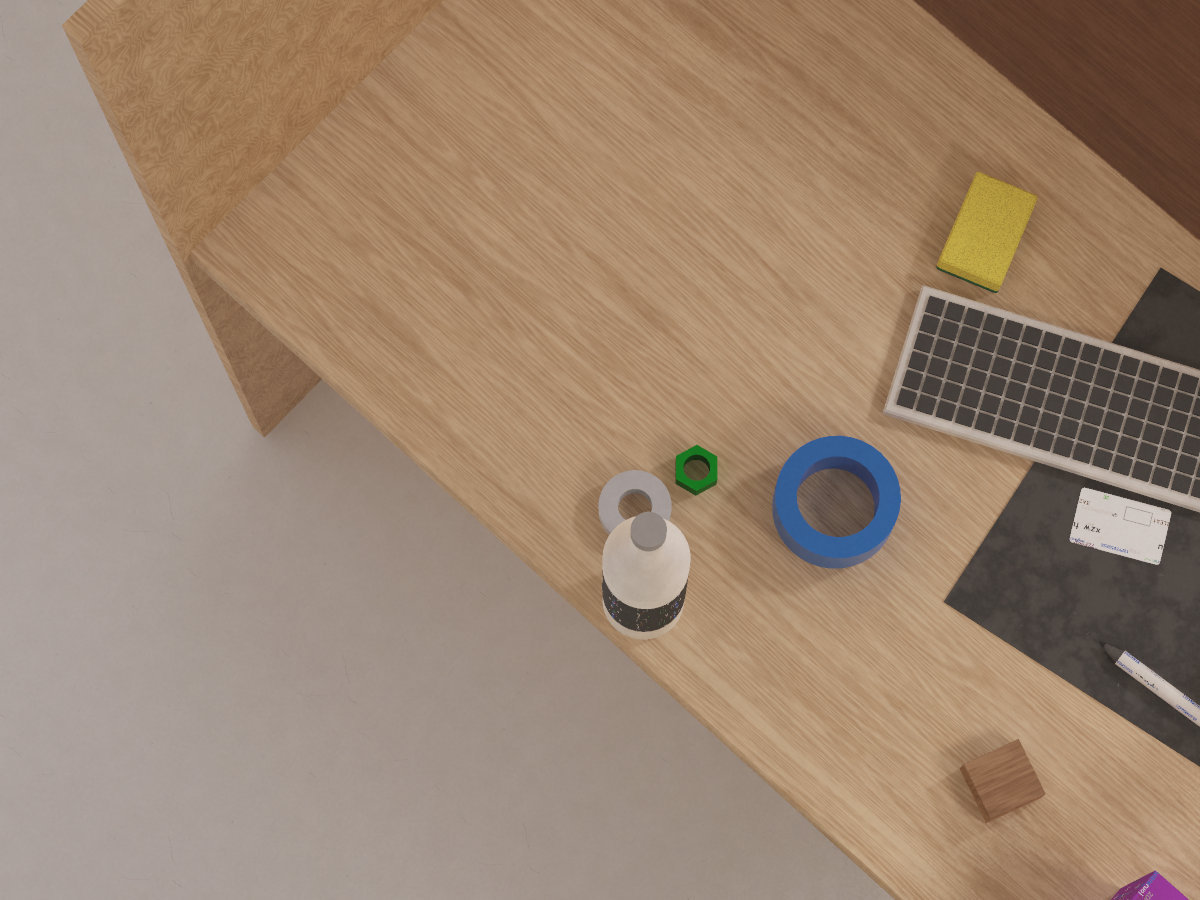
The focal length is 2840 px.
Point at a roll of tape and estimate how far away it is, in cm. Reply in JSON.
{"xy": [632, 486], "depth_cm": 263.7}
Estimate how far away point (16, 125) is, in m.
3.472
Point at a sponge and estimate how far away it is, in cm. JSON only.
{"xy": [986, 232], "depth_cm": 268.6}
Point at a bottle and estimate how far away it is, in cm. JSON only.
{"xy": [645, 576], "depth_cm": 241.2}
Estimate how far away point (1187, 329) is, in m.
2.692
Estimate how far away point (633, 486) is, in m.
2.637
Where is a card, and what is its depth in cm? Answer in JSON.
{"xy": [1120, 526], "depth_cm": 264.5}
